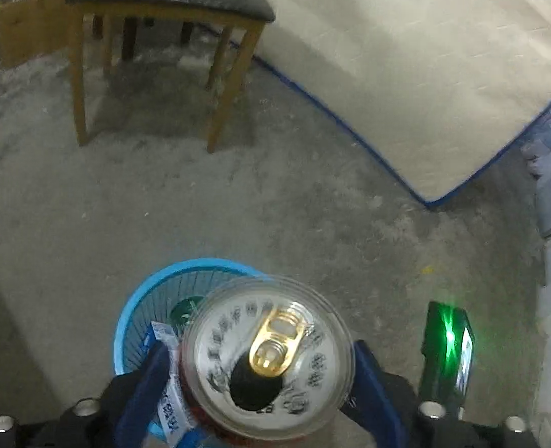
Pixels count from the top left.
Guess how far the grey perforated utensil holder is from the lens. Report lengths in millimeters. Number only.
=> no grey perforated utensil holder in this image
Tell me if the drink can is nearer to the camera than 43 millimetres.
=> no
